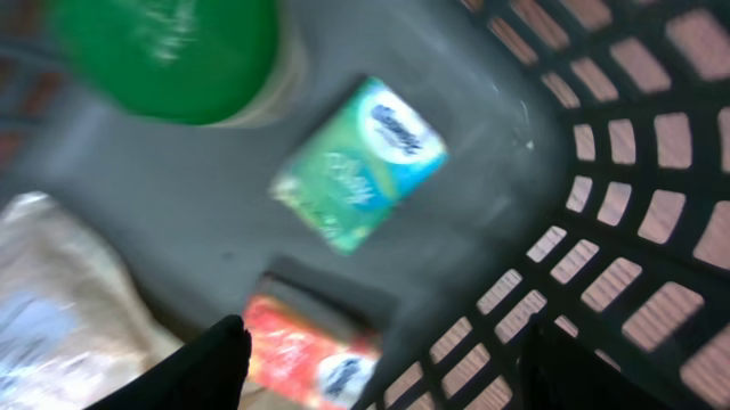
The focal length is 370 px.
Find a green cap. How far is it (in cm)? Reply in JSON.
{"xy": [178, 55], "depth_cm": 11.2}
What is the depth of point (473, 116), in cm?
19.7
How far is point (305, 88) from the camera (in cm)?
19.5
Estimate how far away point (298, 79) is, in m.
0.193
